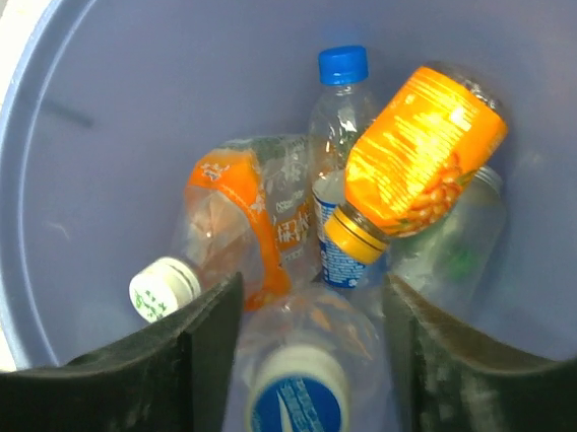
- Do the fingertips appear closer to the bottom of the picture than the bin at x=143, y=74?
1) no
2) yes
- 2
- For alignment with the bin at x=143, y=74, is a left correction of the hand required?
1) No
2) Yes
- 2
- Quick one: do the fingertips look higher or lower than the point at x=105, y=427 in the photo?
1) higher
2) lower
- 1
